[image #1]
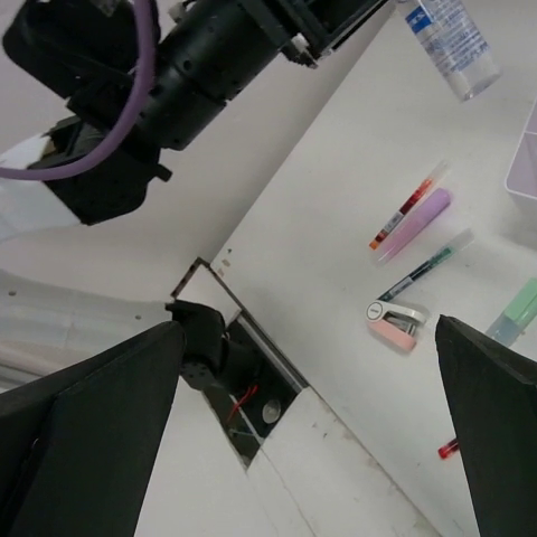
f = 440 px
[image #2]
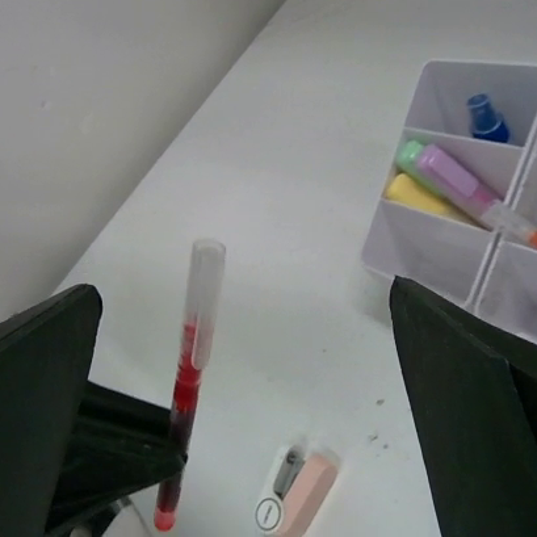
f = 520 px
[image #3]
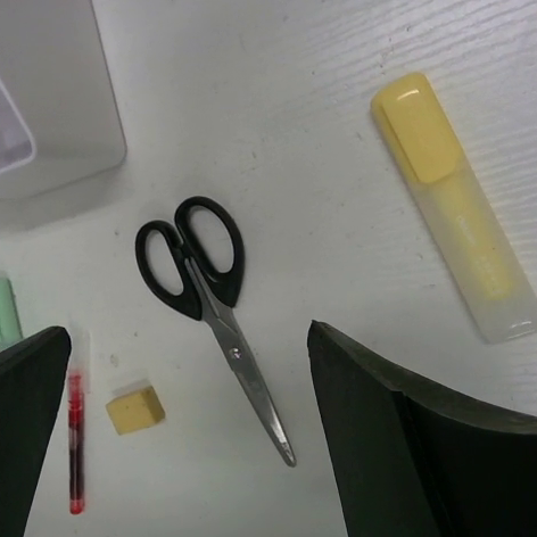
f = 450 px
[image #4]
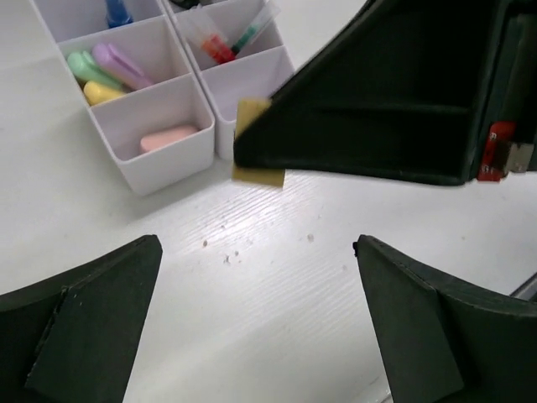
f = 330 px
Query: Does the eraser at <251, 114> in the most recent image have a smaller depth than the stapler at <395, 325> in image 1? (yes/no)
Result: yes
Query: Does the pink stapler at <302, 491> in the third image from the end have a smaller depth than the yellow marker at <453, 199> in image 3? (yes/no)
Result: no
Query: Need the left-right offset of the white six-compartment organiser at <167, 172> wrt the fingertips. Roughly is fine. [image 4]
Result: 0.09 metres left
